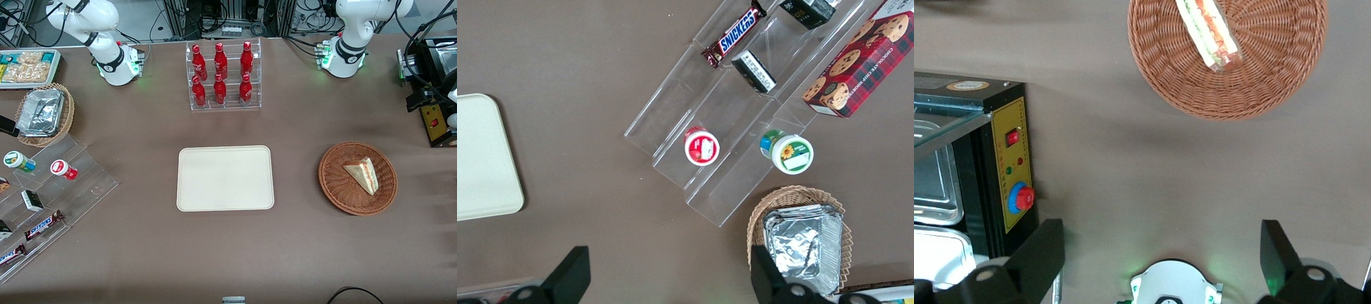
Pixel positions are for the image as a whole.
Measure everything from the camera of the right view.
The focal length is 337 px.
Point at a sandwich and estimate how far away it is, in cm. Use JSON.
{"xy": [1207, 25], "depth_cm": 45.5}
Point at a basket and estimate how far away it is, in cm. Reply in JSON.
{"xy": [1274, 9], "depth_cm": 52.3}
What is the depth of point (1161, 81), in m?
0.55
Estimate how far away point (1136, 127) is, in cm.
62.7
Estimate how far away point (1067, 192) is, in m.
0.69
